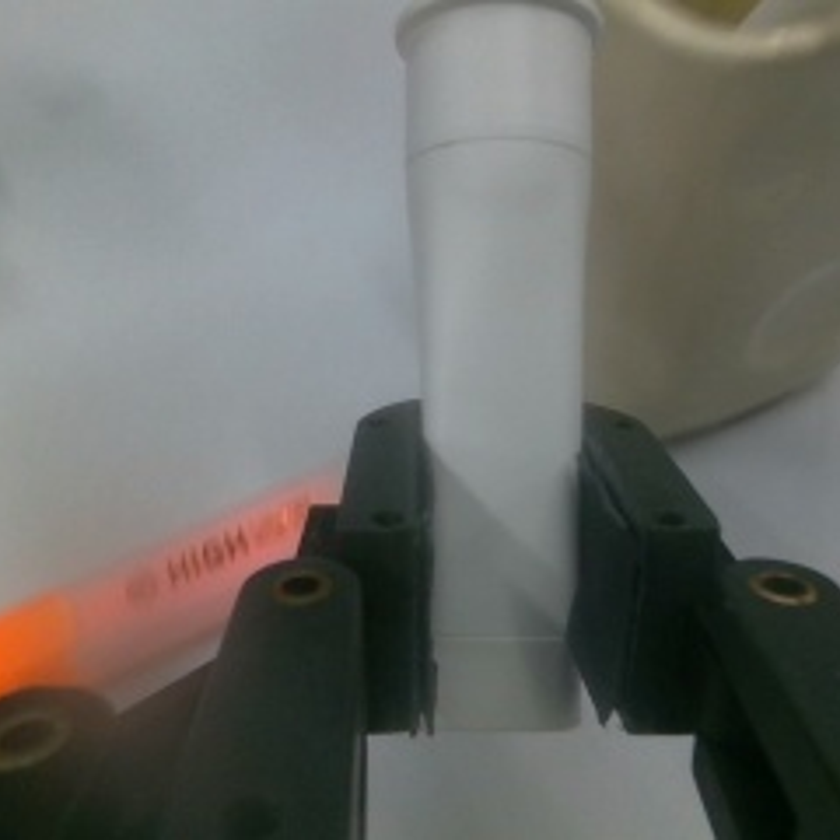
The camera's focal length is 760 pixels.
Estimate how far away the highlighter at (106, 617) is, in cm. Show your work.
Real size ≈ 2.2 cm
Edges: (91, 582), (132, 675)
Apparent size = sqrt((132 - 91)^2 + (675 - 582)^2) = 102 px
Distance from the camera = focal length * real size / apparent size = 760 * 2.2 / 102 = 16.4 cm
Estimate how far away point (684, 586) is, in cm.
7.4
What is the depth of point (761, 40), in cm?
11.4
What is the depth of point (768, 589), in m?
0.07
